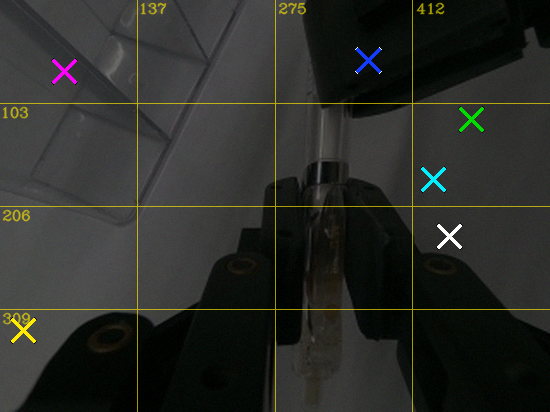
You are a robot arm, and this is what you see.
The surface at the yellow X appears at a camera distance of 163 millimeters.
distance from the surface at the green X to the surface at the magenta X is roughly 189 millimeters
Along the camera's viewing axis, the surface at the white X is 144 millimeters out.
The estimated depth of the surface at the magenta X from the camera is 184 millimeters.
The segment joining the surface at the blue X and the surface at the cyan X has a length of 93 millimeters.
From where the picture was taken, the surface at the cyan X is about 150 millimeters away.
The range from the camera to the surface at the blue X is 72 millimeters.
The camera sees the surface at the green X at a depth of 153 millimeters.
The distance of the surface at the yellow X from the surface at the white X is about 182 millimeters.
